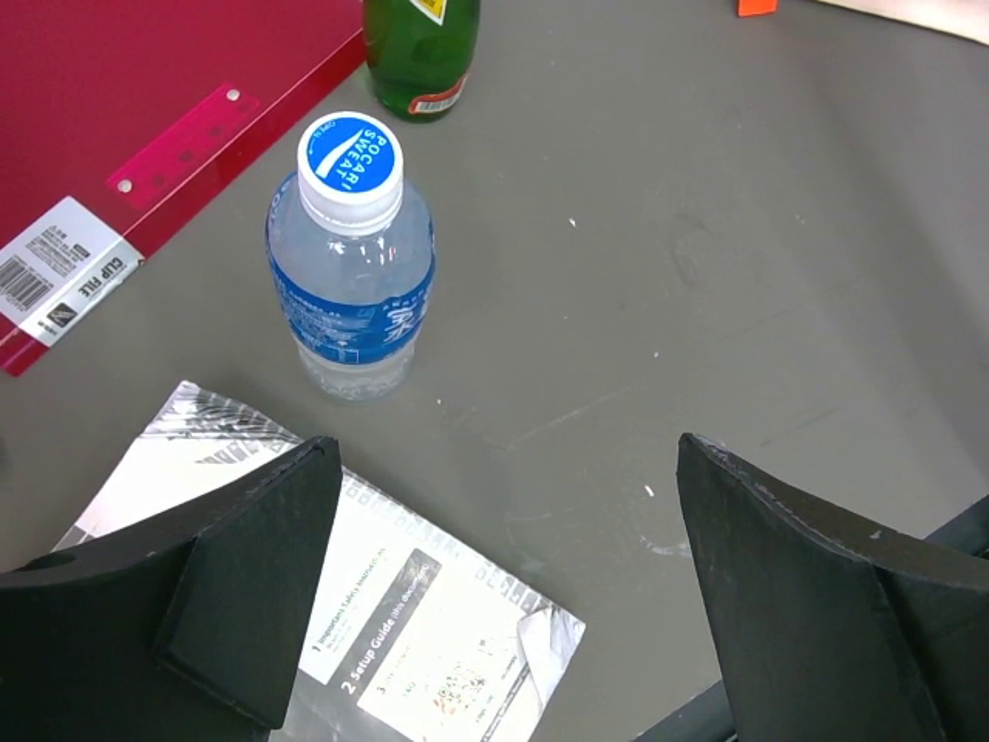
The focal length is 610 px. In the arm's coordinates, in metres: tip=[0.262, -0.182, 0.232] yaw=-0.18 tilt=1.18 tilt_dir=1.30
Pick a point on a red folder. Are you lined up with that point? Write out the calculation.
Red folder: at (139, 104)
Spot straight below the gripper: (435, 511)
Error right in the image ≈ -0.190 m
Error up in the image ≈ 0.236 m
Image right, in the arm's axes = (cos(yaw), sin(yaw)) = (cos(-0.18), sin(-0.18)) = (0.984, -0.179)
Image up, in the arm's axes = (-sin(yaw), cos(yaw)) = (0.179, 0.984)
Move = error right * image right + error up * image up = -0.190 * (0.984, -0.179) + 0.236 * (0.179, 0.984) = (-0.145, 0.266) m
New position = tip + move = (0.262, -0.182) + (-0.145, 0.266) = (0.117, 0.084) m
Length of the move = sqrt((-0.145)^2 + 0.266^2) = 0.303 m
Lined up (within 0.02 m)? 0.303 >= 0.02, so no
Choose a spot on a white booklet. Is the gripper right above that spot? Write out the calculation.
White booklet: at (430, 648)
Spot straight below the gripper: (435, 511)
Error right in the image ≈ -0.001 m
Error up in the image ≈ -0.072 m
Image right, in the arm's axes = (cos(yaw), sin(yaw)) = (cos(-0.18), sin(-0.18)) = (0.984, -0.179)
Image up, in the arm's axes = (-sin(yaw), cos(yaw)) = (0.179, 0.984)
Move = error right * image right + error up * image up = -0.001 * (0.984, -0.179) + (-0.072) * (0.179, 0.984) = (-0.014, -0.071) m
New position = tip + move = (0.262, -0.182) + (-0.014, -0.071) = (0.248, -0.253) m
Length of the move = sqrt((-0.014)^2 + (-0.071)^2) = 0.072 m
Lined up (within 0.02 m)? 0.072 >= 0.02, so no
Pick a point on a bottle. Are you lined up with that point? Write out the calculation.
Bottle: at (348, 232)
Spot straight below the gripper: (435, 511)
Error right in the image ≈ -0.044 m
Error up in the image ≈ 0.068 m
Image right, in the arm's axes = (cos(yaw), sin(yaw)) = (cos(-0.18), sin(-0.18)) = (0.984, -0.179)
Image up, in the arm's axes = (-sin(yaw), cos(yaw)) = (0.179, 0.984)
Move = error right * image right + error up * image up = -0.044 * (0.984, -0.179) + 0.068 * (0.179, 0.984) = (-0.031, 0.075) m
New position = tip + move = (0.262, -0.182) + (-0.031, 0.075) = (0.231, -0.107) m
Length of the move = sqrt((-0.031)^2 + 0.075^2) = 0.081 m
Lined up (within 0.02 m)? 0.081 >= 0.02, so no
